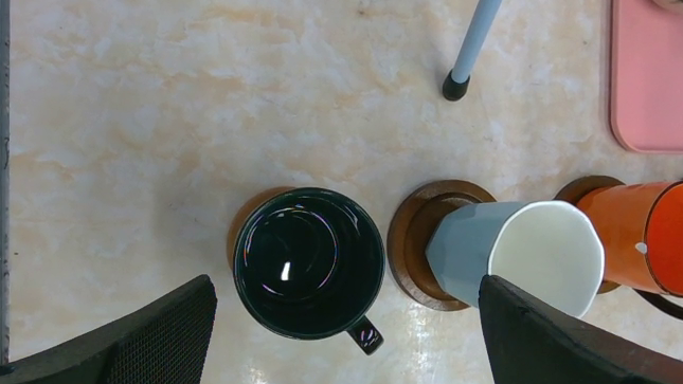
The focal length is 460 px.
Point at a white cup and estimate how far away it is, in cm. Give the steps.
Location: (531, 243)
Edges: (428, 245), (603, 262)
Apparent size = sqrt((603 - 428)**2 + (262 - 245)**2) = 176 px
Physical size ~ 11.8 cm
Distance from the camera = focal length * physical size / apparent size = 460 * 11.8 / 176 = 30.8 cm
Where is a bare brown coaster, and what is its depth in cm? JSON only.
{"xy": [436, 199], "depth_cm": 37.3}
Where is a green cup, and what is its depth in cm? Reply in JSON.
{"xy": [306, 249], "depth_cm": 34.2}
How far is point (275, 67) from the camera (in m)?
0.342
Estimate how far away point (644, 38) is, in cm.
42.8
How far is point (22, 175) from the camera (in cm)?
30.1
